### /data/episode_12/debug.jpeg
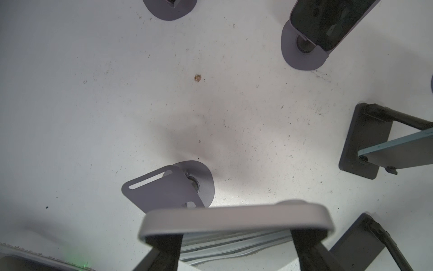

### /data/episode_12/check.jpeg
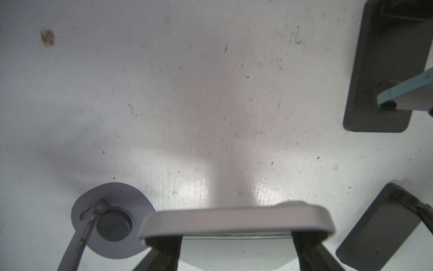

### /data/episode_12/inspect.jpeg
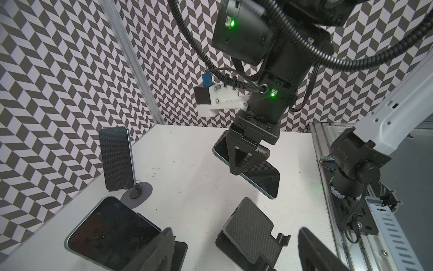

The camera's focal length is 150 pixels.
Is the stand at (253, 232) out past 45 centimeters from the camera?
no
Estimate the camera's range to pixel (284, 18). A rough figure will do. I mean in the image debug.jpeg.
26 centimeters
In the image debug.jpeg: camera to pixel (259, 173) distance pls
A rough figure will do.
26 centimeters
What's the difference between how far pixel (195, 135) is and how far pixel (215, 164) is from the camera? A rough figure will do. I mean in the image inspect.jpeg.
14 centimeters
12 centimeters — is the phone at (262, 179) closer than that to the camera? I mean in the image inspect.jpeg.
no
